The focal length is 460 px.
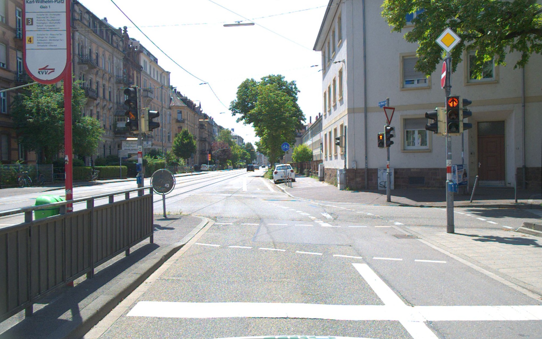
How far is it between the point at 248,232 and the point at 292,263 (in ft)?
11.4

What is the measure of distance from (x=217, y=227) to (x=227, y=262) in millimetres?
4148

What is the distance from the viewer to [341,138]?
24221 millimetres

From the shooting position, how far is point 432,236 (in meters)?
10.2

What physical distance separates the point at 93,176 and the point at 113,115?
23.3m

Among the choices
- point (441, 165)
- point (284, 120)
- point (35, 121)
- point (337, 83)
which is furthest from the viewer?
point (284, 120)

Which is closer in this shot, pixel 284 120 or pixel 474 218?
pixel 474 218

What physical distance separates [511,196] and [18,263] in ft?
59.7

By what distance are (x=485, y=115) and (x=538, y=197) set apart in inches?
222

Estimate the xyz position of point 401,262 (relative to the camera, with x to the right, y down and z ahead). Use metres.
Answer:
(2.07, 1.50, 7.50)

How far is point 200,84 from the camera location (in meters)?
24.7

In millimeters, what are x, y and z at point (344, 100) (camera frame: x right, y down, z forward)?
(3801, -3464, 25090)

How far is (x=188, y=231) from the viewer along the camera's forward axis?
1037 centimetres

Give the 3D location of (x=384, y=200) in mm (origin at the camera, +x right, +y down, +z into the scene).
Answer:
(4664, 1360, 19420)

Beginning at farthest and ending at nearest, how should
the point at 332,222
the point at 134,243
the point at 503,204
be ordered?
1. the point at 503,204
2. the point at 332,222
3. the point at 134,243

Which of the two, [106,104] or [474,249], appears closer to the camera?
[474,249]

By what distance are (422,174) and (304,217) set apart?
38.1ft

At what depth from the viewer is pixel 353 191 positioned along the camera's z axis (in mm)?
23360

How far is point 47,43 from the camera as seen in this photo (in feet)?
17.1

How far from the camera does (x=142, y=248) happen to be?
7625 millimetres

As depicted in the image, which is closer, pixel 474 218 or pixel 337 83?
pixel 474 218

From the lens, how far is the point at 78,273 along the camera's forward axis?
5115mm

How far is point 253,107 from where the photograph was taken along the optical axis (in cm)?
6129
